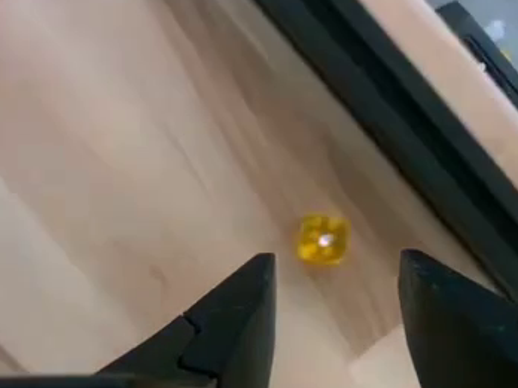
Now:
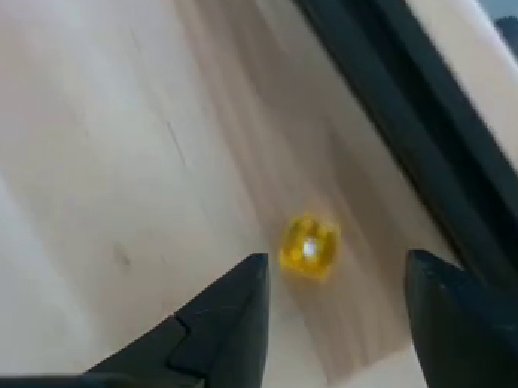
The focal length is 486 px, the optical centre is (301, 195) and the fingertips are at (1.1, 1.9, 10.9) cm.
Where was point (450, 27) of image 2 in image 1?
[411, 32]
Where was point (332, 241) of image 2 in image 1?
[342, 233]
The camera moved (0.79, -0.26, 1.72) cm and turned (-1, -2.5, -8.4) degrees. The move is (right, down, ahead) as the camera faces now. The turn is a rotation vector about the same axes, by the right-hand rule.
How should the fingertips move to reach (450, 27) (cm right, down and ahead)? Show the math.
In image 1: (411, 32)
Lens distortion: small, but there's too little parallax to triangulate reliably
Depth by eye ≈ 12.0 cm
Right of the camera = (x - centre x) * depth / focal length = (450 - 301) * 12.0 / 486 = 3.7 cm
Down from the camera = (y - centre y) * depth / focal length = (27 - 195) * 12.0 / 486 = -4.1 cm
From the fingertips = (right, down, depth) - fingertips = (3.7, -4.1, 12.0) - (1.1, 1.9, 10.9) = (2.6, -6.0, 1.1) cm
Would closing now pinch that exact spot? no
